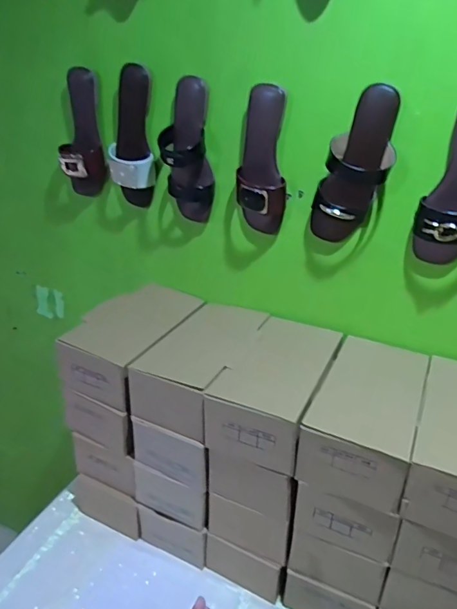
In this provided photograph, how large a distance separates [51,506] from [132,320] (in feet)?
1.372

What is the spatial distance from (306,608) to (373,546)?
0.713 ft

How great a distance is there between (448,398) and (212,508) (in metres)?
0.446

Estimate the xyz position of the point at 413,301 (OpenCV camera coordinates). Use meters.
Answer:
(0.310, -0.005, 0.755)

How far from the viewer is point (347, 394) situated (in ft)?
2.188

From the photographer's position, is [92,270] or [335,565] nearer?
[335,565]

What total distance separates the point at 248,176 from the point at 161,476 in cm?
53.7

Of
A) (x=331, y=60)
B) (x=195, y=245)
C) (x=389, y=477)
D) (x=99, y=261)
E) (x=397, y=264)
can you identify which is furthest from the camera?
(x=99, y=261)

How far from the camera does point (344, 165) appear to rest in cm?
67.9

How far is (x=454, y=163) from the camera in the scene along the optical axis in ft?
2.083

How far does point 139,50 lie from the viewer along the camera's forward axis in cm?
78.2

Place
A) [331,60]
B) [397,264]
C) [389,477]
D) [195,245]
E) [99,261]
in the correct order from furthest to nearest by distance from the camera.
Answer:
1. [99,261]
2. [195,245]
3. [397,264]
4. [331,60]
5. [389,477]

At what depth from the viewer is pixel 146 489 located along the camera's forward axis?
31.64 inches

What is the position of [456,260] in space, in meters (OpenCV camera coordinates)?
(0.351, -0.068, 0.694)

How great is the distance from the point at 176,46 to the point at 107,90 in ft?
0.538

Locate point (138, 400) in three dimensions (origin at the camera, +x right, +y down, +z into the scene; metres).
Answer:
(-0.147, 0.157, 0.733)

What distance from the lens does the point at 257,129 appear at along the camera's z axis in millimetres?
738

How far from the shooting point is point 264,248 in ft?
2.769

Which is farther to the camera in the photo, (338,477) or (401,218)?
(401,218)

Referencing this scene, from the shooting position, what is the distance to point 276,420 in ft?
2.005

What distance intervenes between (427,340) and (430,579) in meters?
0.356

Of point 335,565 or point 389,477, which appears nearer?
point 389,477

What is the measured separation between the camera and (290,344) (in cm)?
78.1
